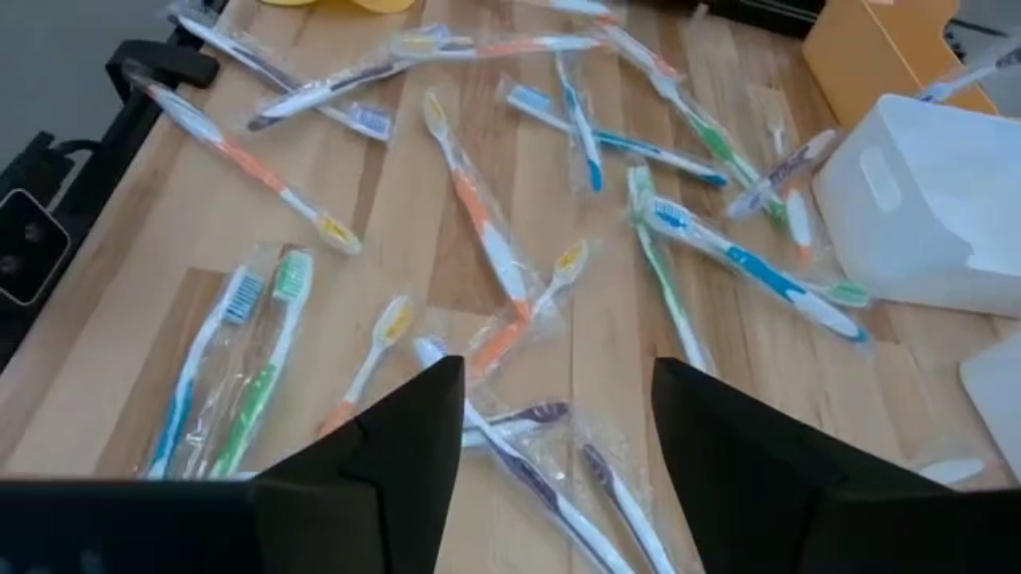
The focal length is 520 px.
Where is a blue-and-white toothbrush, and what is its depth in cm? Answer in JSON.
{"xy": [672, 220], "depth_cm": 34.2}
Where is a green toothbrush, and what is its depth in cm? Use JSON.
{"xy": [292, 286], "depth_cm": 27.6}
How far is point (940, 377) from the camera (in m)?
0.36
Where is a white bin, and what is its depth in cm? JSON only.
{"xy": [881, 208], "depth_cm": 36.2}
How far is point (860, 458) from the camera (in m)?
0.06
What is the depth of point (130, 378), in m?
0.24
